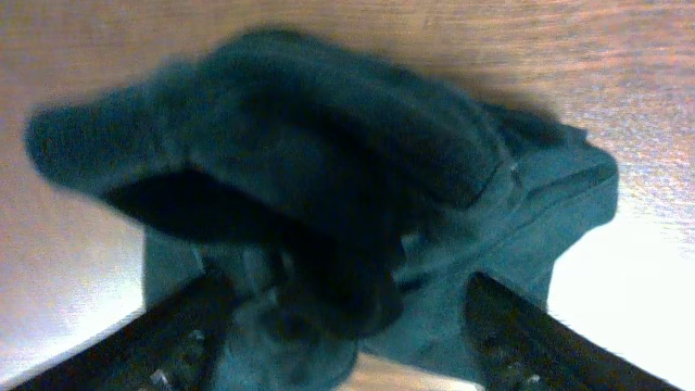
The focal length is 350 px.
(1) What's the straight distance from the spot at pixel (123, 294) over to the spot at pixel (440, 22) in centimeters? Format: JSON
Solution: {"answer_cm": 22.9}
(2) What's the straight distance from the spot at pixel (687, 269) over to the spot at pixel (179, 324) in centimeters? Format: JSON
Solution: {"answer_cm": 22.6}
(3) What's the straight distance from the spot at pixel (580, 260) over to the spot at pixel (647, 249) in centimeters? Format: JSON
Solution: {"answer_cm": 3.1}
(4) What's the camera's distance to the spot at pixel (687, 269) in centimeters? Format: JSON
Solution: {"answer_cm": 17.2}
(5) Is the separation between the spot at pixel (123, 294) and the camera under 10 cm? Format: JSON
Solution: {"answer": false}
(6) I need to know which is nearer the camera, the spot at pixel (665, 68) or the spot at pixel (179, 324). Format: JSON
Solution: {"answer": "spot at pixel (179, 324)"}
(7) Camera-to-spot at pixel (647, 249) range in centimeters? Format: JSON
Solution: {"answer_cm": 17.2}
